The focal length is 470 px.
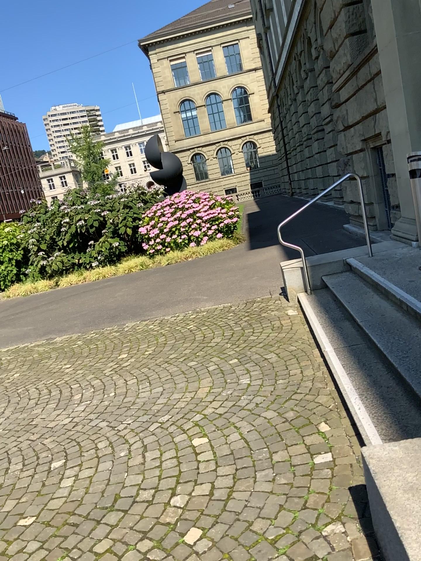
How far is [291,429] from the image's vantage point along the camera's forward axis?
2875 millimetres

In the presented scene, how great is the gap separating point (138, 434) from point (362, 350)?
5.80 feet

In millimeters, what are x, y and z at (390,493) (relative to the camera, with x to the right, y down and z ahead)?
(597, 722, 1543)

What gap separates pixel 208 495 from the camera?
95.0 inches

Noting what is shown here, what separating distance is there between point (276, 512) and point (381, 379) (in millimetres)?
1262

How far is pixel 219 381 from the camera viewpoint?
3.87 metres

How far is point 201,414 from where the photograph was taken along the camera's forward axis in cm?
335

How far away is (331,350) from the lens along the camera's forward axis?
3.81 metres

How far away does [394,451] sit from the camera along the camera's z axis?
1756 mm

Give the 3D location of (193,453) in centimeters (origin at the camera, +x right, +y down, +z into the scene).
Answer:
(-10, 109, 285)

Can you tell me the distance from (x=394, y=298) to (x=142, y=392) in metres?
2.29

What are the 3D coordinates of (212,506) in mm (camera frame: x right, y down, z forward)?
(16, 1152, 2322)

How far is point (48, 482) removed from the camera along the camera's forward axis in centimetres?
285

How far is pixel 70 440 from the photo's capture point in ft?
10.8

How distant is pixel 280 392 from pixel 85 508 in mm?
1546

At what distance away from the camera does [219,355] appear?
176 inches
